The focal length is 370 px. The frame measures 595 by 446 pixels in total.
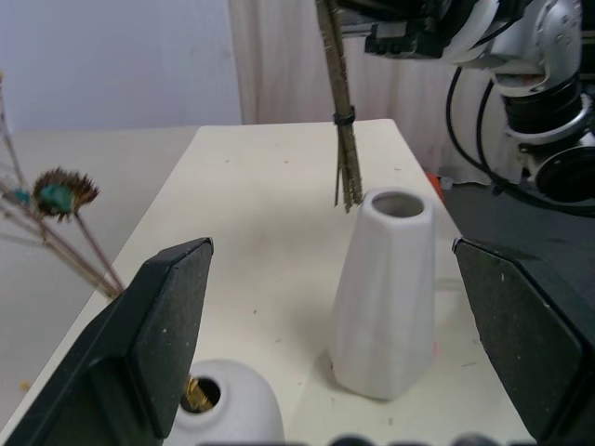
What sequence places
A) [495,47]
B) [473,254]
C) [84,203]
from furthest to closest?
[495,47], [84,203], [473,254]

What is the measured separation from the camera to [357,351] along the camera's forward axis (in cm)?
24.3

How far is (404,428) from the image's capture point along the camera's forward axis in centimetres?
24.3

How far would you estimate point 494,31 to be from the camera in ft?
0.74

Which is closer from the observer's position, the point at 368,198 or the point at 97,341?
the point at 97,341

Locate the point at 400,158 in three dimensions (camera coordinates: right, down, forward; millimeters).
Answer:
(160, -106, 581)

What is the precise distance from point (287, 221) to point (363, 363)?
0.23 m

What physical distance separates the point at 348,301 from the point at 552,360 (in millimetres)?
169

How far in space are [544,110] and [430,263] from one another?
18.4 cm

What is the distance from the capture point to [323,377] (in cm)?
27.6

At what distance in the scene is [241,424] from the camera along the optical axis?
0.17m

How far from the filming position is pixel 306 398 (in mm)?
265

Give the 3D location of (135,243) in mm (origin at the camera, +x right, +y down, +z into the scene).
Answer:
(-188, 22, 422)

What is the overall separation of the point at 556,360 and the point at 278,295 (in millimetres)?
291

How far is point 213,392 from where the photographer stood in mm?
180

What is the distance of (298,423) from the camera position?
0.822 feet

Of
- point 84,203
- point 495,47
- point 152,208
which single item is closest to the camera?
point 84,203

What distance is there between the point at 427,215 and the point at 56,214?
186mm

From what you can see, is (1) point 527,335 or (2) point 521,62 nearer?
(1) point 527,335

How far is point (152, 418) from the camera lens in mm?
66

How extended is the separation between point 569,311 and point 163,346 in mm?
74

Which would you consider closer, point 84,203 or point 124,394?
point 124,394

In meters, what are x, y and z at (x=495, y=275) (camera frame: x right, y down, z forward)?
(0.045, 0.012, 0.084)
